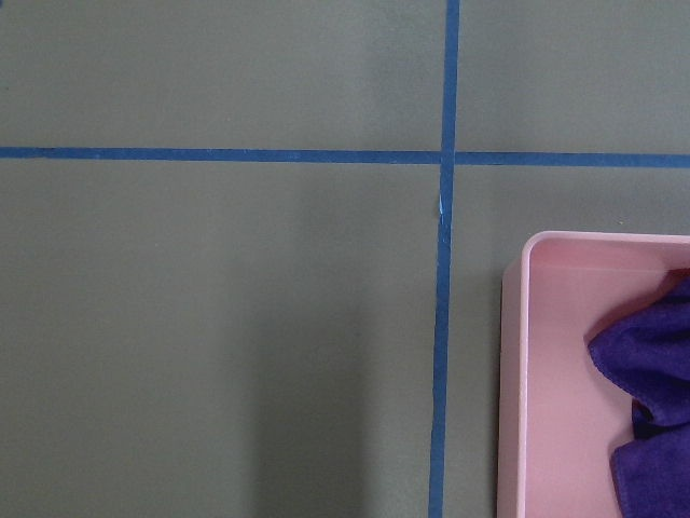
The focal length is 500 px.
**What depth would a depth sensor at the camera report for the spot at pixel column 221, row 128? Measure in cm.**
41.0

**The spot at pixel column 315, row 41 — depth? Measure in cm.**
40.8

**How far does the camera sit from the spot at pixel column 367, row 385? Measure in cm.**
37.8

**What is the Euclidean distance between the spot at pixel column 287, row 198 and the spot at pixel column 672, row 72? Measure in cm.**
30.8

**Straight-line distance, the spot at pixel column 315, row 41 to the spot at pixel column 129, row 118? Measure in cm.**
16.8

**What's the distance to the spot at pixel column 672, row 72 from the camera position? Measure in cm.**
37.4

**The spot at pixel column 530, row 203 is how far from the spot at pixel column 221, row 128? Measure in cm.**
25.3

